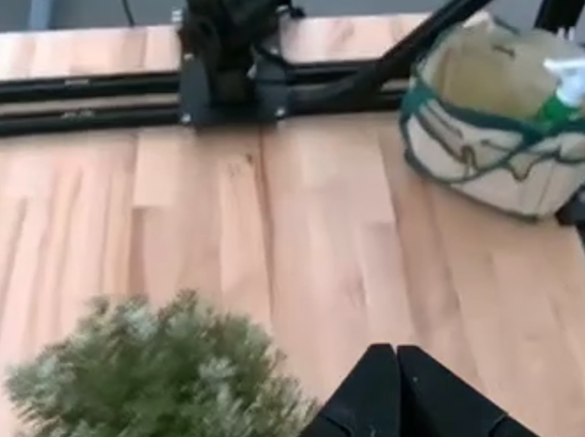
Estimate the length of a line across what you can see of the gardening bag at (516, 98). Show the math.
Real size ≈ 17.6 cm
Opposite edges: (474, 197), (545, 32)
Apparent size = √((545 − 474)² + (197 − 32)²) = 180 px
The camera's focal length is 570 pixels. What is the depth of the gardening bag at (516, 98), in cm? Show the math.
Depth = focal length × real size ÷ apparent size = 570 × 17.6 ÷ 180 = 55.7 cm
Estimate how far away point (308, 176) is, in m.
0.641
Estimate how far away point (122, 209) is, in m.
0.606
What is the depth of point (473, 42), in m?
0.560
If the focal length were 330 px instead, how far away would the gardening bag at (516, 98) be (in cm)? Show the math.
Depth = focal length × real size ÷ apparent size = 330 × 17.6 ÷ 180 = 32.3 cm
